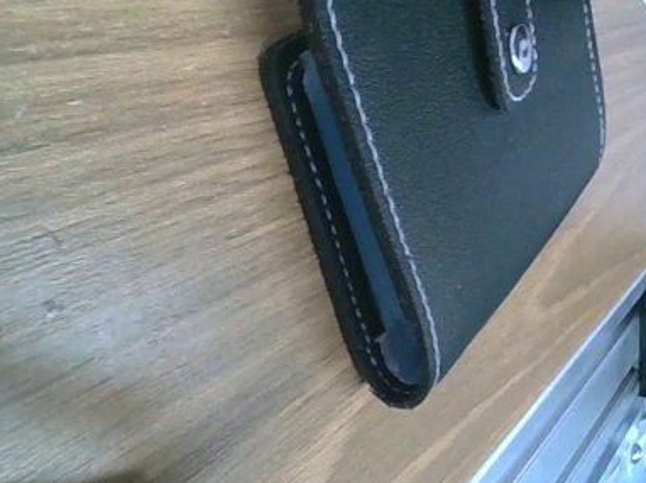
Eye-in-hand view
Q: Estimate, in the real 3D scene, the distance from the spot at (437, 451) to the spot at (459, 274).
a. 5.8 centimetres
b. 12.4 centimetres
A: a. 5.8 centimetres
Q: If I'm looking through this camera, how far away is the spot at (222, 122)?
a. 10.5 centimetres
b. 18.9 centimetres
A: a. 10.5 centimetres
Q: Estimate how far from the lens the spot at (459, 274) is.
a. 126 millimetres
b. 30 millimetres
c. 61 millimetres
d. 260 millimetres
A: a. 126 millimetres
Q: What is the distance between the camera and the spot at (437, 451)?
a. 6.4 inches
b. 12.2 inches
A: a. 6.4 inches
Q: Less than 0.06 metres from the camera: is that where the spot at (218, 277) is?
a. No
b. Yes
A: a. No
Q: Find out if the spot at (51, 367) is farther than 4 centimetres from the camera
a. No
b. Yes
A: b. Yes
